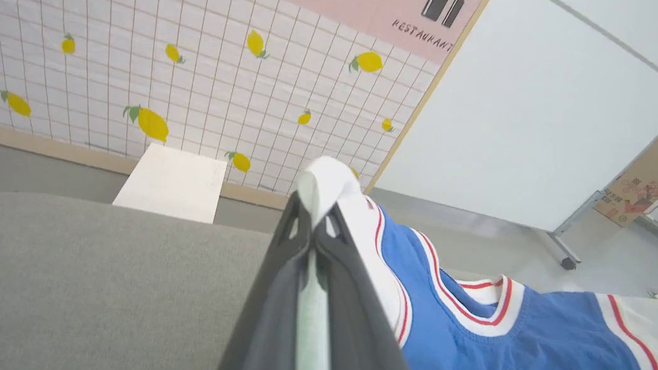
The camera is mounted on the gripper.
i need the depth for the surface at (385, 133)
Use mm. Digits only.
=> 916
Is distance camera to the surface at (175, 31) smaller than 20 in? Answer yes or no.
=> no
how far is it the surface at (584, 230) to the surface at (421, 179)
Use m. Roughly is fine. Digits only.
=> 1.50
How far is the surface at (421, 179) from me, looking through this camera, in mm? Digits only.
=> 1297
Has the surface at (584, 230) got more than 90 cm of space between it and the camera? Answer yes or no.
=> yes
